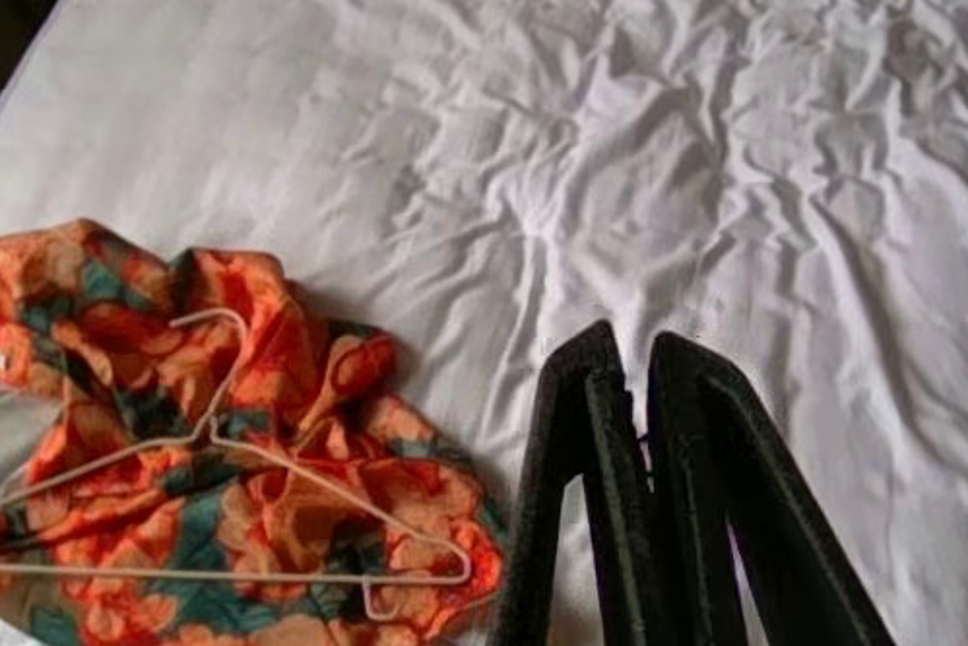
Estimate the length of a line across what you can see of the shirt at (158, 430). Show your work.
True size ≈ 30.9 cm
Opposite edges: (50, 645), (249, 252)
Apparent size = √((249 - 50)² + (645 - 252)²) = 441 px
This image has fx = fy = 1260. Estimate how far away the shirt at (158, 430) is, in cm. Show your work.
Depth = focal length · true size / apparent size = 1260 · 30.9 / 441 = 88.3 cm
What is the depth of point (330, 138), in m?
1.06
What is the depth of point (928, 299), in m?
0.84
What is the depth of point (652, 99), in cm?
100.8
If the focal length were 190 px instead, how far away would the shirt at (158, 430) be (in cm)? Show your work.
Depth = focal length · true size / apparent size = 190 · 30.9 / 441 = 13.3 cm
